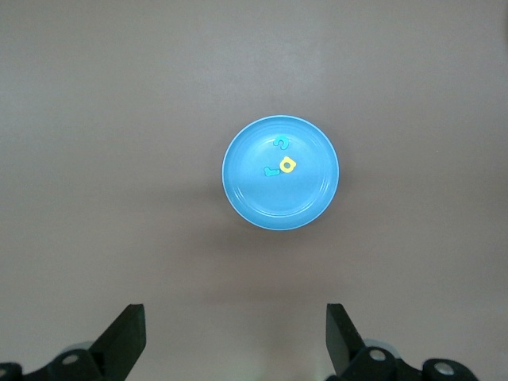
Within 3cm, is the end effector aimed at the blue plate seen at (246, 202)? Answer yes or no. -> Yes
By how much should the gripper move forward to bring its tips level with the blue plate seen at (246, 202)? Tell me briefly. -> To be level with the blue plate seen at (246, 202), the gripper must still advance 15.1in.
